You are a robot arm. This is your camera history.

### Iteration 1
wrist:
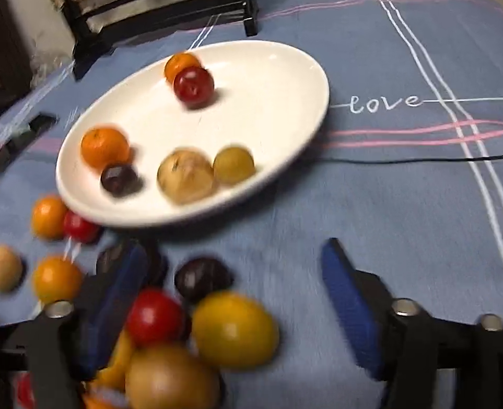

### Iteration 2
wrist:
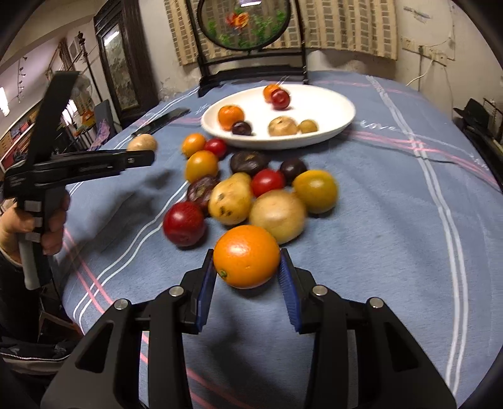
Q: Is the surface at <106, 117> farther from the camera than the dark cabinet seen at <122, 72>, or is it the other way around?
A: the surface at <106, 117>
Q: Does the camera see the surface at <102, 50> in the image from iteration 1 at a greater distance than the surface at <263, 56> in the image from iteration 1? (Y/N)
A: Y
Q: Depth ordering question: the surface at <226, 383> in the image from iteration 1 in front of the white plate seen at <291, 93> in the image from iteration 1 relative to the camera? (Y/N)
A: Y
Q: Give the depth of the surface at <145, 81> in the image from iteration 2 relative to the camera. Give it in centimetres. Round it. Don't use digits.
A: one hundred twenty-one centimetres
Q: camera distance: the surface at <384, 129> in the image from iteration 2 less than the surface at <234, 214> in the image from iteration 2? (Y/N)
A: N
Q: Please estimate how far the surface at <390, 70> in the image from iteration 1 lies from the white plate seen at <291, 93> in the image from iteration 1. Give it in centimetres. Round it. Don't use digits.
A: eleven centimetres
